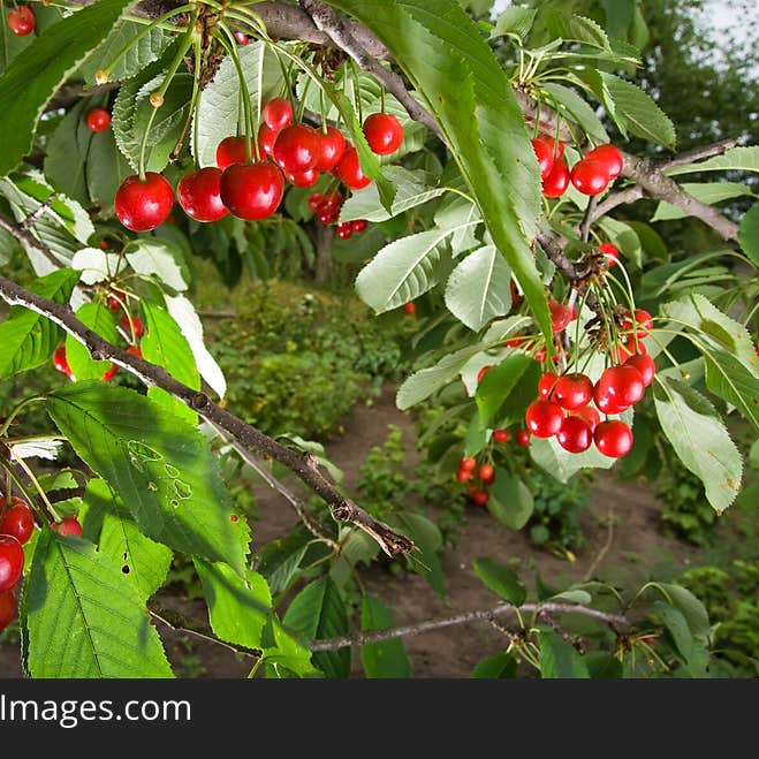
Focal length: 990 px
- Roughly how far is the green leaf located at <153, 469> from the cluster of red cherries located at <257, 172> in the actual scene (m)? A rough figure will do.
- About 0.10 m, straight-line.
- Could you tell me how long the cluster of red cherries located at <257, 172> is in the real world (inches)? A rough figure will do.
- It measures roughly 4 in.
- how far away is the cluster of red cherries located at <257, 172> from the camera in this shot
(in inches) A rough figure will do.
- Roughly 13 in from the viewpoint.
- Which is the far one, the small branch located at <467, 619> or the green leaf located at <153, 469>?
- The small branch, I'd say.
